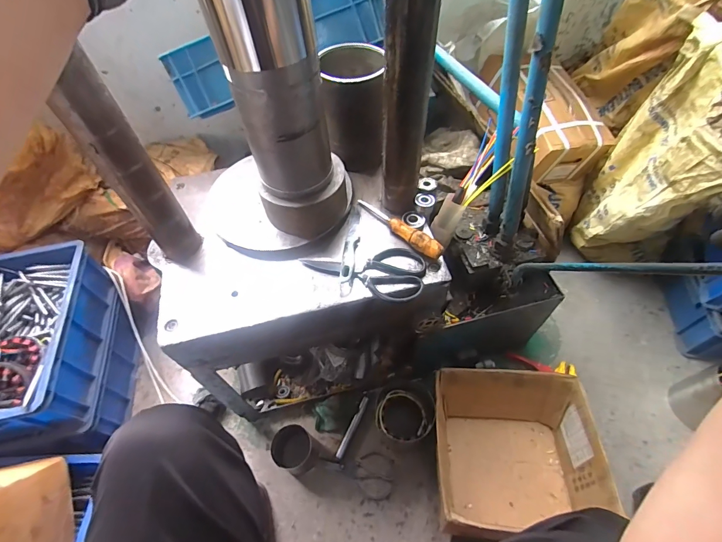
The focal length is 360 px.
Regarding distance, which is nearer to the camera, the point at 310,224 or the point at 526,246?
the point at 310,224

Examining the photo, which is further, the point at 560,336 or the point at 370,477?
the point at 560,336

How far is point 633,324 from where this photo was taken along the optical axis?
1036mm

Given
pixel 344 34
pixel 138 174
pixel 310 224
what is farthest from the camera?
pixel 344 34

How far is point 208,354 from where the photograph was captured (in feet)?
1.96

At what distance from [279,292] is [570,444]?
26.94 inches

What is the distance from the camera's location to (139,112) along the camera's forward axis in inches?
39.68

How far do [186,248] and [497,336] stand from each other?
0.71 meters

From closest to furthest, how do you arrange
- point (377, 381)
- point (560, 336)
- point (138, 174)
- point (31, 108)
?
point (31, 108)
point (138, 174)
point (377, 381)
point (560, 336)

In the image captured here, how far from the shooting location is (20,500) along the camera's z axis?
24.41 inches

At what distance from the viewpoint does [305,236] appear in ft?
1.98

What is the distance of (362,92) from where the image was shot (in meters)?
0.62

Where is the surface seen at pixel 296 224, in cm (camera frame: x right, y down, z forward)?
(-10.5, -7.6, 59.1)

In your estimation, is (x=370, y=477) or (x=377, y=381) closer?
(x=370, y=477)

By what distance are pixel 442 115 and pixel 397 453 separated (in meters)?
0.96

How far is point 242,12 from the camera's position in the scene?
390 millimetres

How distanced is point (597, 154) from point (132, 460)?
125.3cm

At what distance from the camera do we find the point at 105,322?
90.6cm

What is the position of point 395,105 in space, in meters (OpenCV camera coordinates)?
(0.049, -0.232, 0.511)

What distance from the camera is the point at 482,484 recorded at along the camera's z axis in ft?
2.58

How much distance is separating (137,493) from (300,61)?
0.52 m

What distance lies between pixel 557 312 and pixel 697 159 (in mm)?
495

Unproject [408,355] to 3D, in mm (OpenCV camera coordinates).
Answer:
(110, 197, 849)
